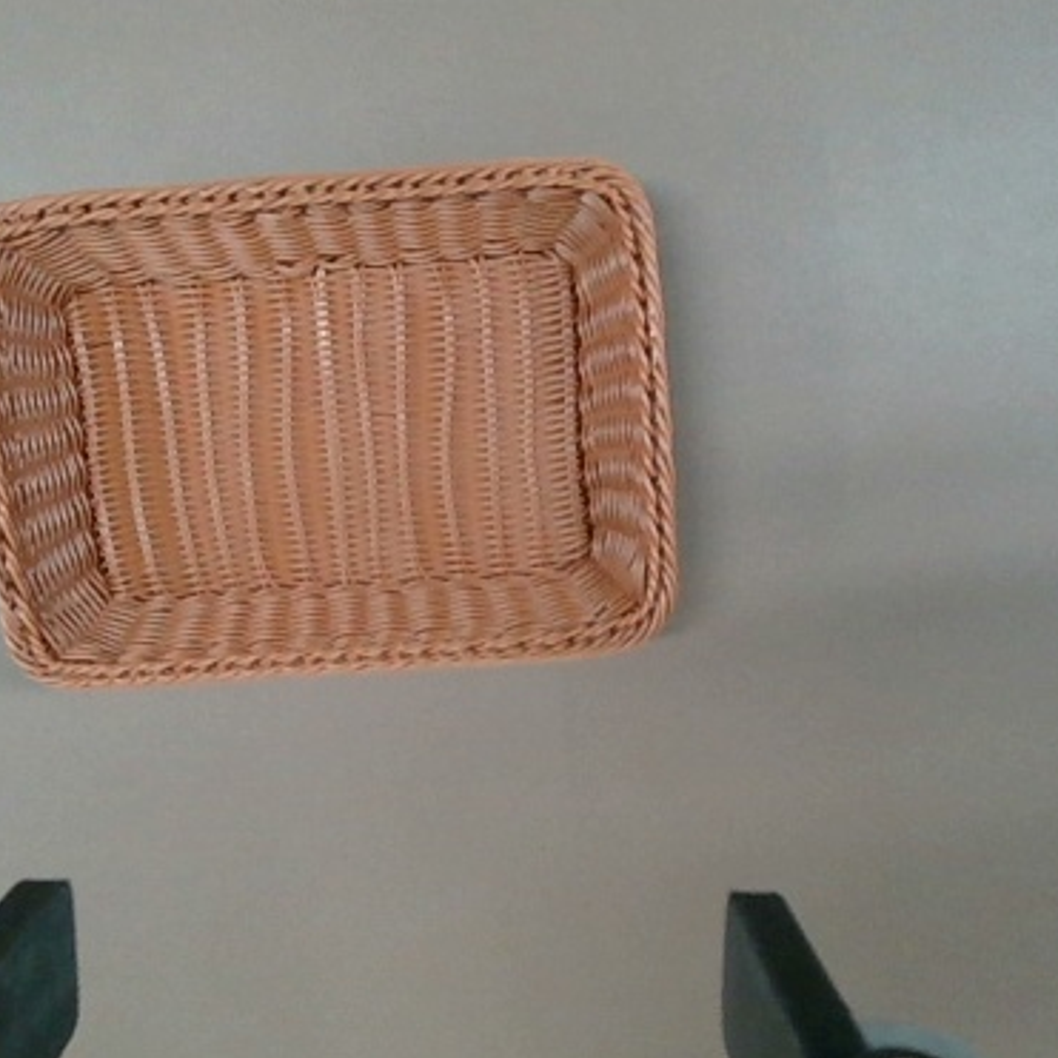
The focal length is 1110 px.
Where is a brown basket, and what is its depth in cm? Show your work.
Position in the image: (320, 420)
Endpoints: (301, 177), (333, 666)
Apparent size = √((333 - 301)² + (666 - 177)²) = 490 px
Real size ≈ 24.3 cm
Distance = focal length × real size / apparent size = 1110 × 24.3 / 490 = 55.0 cm
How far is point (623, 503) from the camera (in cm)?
58.0
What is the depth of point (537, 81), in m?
0.59
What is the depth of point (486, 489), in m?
0.61
